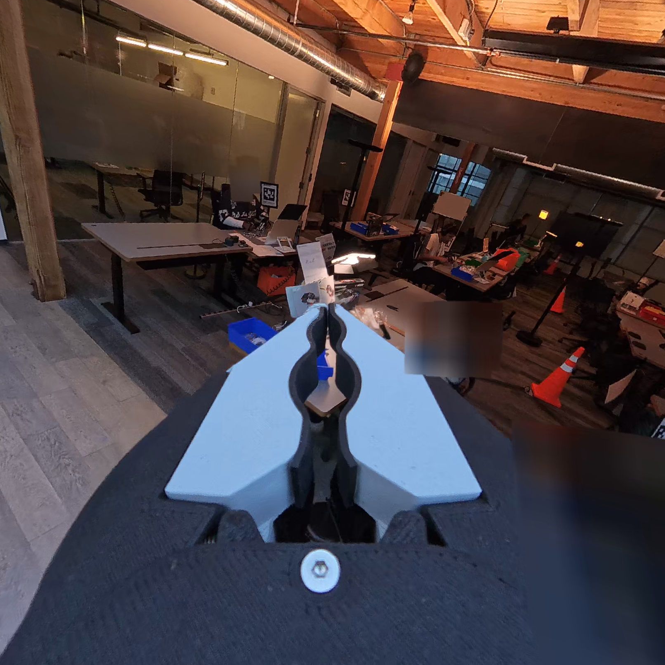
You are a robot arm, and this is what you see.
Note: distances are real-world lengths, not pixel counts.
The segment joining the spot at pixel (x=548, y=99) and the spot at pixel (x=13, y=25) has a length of 530 centimeters.
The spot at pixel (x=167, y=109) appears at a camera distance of 418 centimeters.
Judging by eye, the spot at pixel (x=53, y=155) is 353 centimeters from the camera.
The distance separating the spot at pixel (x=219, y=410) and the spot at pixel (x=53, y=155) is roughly 488 centimeters.
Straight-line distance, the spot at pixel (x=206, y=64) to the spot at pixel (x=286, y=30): 116 centimeters.
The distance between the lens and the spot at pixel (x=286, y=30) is 387 centimeters.
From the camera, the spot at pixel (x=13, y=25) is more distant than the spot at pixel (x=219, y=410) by 198 centimeters.
